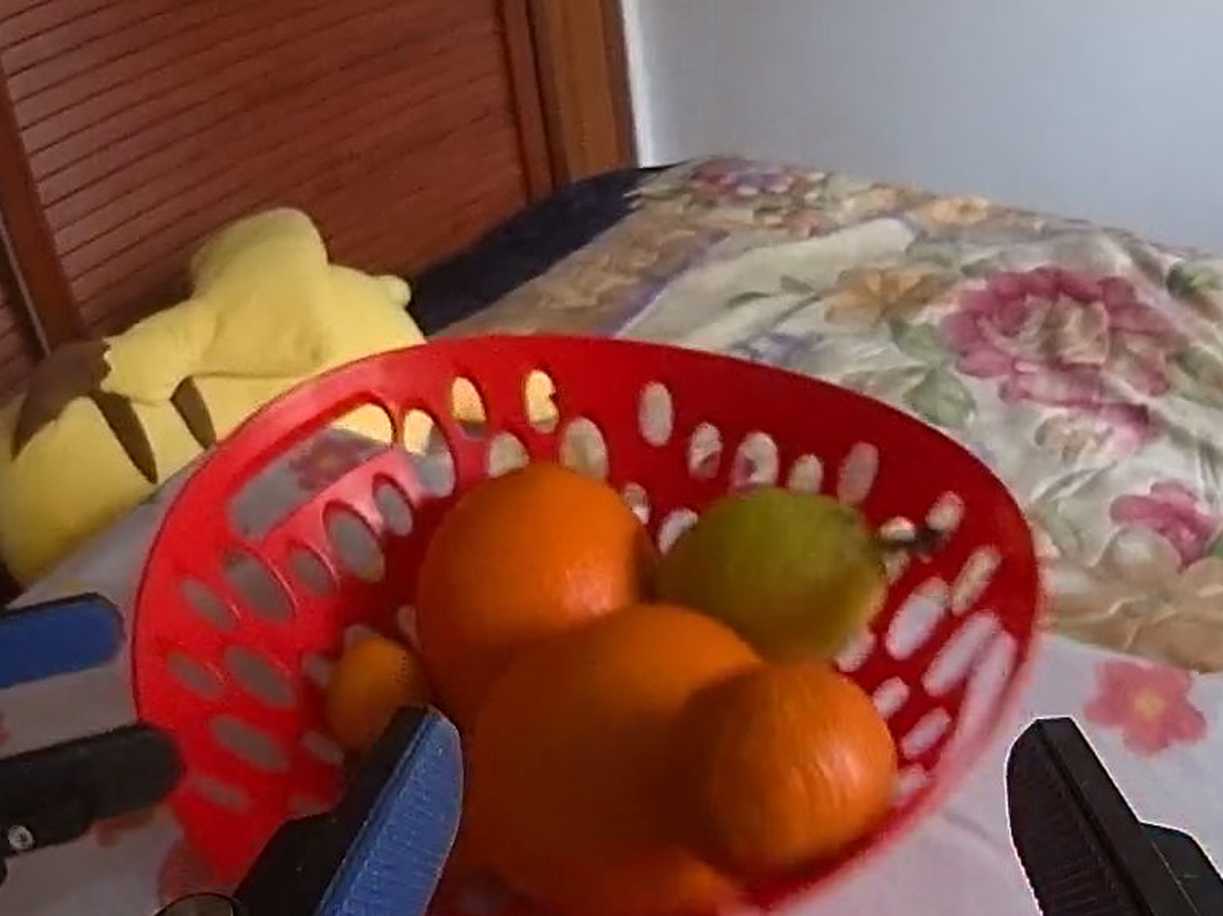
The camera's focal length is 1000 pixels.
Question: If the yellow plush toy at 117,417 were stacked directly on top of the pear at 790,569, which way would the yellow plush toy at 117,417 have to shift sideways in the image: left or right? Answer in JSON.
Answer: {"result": "right"}

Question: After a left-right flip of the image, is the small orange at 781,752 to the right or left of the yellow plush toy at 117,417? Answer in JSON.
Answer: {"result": "left"}

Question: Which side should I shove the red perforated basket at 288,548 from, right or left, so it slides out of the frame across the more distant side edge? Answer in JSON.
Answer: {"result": "left"}

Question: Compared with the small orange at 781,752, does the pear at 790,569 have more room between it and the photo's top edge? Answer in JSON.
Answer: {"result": "no"}

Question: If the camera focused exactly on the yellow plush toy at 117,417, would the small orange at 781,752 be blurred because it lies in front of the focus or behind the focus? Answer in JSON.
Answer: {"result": "in front of the focus"}

